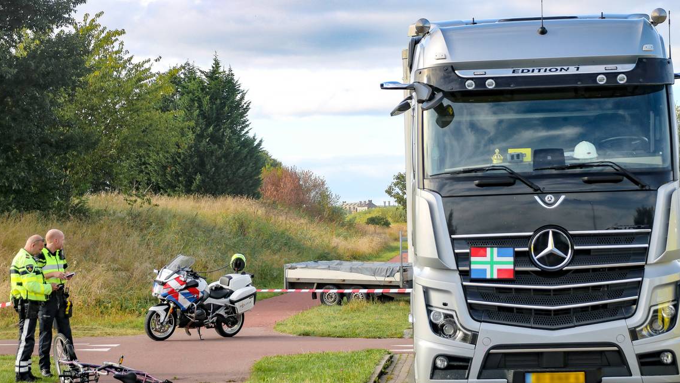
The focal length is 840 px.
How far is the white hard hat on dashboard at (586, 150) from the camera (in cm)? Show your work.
Edge pixels: (572, 154), (597, 154)
True size ≈ 22.1 cm
Size in pixels = 597 - 572 = 25 px
Depth = focal length · true size / size in pixels = 840 · 22.1 / 25 = 742.6 cm
